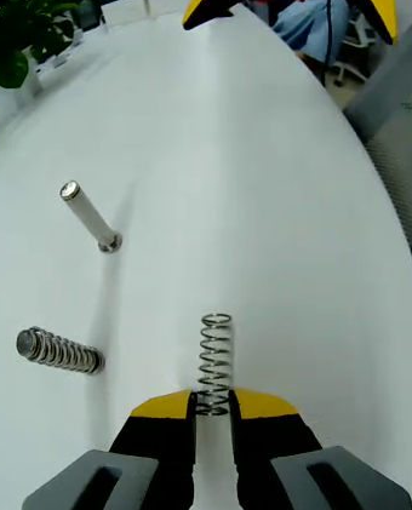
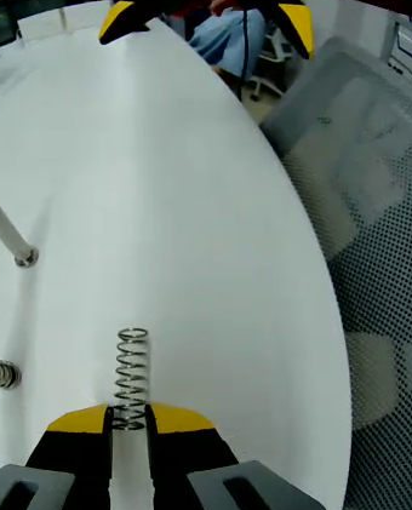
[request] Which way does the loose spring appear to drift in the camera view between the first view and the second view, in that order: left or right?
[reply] Left.
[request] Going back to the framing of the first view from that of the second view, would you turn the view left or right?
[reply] Left.
